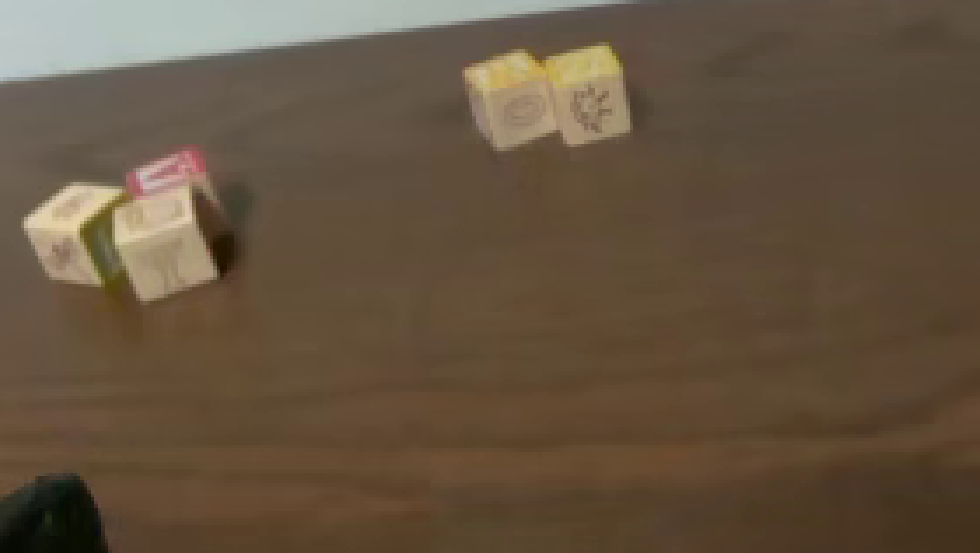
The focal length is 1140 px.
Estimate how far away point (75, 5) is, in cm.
62.2
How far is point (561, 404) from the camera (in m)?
0.351
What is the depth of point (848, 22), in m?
0.543
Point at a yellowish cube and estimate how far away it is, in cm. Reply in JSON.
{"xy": [579, 71], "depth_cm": 47.2}
